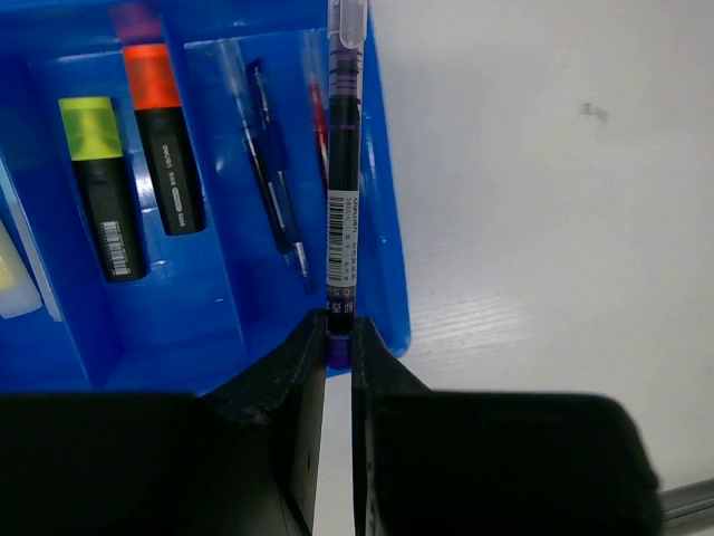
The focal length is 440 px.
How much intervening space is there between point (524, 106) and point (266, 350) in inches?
9.70

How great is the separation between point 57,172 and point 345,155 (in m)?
0.20

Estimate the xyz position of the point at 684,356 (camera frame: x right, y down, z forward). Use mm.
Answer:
(312, 81, 413)

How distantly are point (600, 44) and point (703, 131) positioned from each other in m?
0.12

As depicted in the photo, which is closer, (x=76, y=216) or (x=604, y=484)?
(x=604, y=484)

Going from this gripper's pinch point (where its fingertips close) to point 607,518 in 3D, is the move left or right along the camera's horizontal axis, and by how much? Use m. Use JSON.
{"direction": "right", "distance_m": 0.023}

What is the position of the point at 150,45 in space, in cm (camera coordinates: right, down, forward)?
(-11.1, -12.2, 23.4)

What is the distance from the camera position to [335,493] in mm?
64

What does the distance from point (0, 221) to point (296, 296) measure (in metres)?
0.18

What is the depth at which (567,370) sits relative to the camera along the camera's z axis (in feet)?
1.26

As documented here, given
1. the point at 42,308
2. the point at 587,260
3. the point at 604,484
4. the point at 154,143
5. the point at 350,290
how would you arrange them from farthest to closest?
the point at 587,260 → the point at 42,308 → the point at 154,143 → the point at 350,290 → the point at 604,484

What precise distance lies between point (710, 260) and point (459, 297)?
244 millimetres

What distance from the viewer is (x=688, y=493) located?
0.47 m

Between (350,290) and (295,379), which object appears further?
(350,290)

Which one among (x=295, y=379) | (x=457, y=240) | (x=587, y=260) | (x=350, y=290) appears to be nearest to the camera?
(x=295, y=379)

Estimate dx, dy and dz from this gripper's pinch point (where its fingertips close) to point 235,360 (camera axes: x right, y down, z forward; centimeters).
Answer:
(-6.6, 3.6, 11.3)

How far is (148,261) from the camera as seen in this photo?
0.28 metres

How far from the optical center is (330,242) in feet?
0.45

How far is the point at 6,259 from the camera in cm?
24.8

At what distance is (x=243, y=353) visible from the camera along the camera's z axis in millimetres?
265

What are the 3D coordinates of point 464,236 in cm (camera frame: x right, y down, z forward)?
(8.0, -2.7, 32.8)

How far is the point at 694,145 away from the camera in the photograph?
35.3 centimetres

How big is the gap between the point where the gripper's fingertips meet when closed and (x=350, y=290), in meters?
0.01

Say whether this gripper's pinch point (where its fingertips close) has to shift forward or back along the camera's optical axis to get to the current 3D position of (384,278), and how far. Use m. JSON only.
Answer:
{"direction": "forward", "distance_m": 0.083}

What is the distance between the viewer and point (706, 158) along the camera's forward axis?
35.8 cm

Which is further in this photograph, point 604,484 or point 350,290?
point 350,290

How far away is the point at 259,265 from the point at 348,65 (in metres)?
0.19
